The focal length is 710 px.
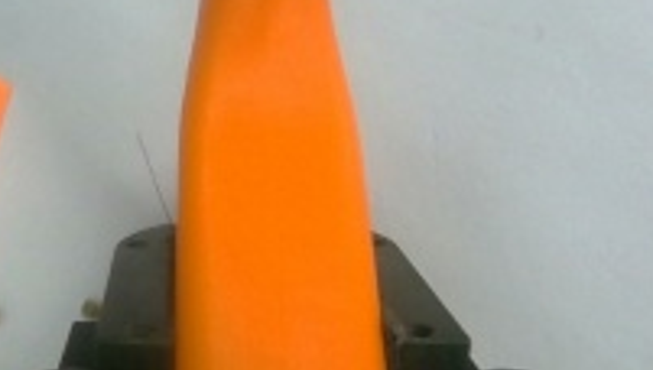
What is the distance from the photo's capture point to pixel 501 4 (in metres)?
0.196

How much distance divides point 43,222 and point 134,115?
3.4 centimetres

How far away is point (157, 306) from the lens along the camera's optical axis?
0.272 feet

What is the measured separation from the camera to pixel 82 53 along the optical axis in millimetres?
168

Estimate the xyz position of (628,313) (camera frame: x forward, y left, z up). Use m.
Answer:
(0.161, -0.062, -0.027)

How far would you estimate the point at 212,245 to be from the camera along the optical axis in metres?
0.081

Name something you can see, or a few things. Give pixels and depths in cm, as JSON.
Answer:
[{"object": "pale table", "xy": [622, 131], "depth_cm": 18.3}, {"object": "orange handle", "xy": [281, 228], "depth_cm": 8.3}]

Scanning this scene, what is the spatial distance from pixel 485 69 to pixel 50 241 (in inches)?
4.42

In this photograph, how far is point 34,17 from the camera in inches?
6.73

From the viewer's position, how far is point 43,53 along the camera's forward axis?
166mm

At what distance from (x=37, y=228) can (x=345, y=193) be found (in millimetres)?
88

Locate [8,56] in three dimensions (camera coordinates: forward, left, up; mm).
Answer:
(164, 78, 32)

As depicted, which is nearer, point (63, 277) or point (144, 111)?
point (63, 277)

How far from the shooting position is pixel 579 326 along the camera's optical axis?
15.7cm

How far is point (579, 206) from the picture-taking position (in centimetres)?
17.1

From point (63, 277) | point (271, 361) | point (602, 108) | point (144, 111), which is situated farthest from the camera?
point (602, 108)

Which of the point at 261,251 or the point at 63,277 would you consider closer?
the point at 261,251
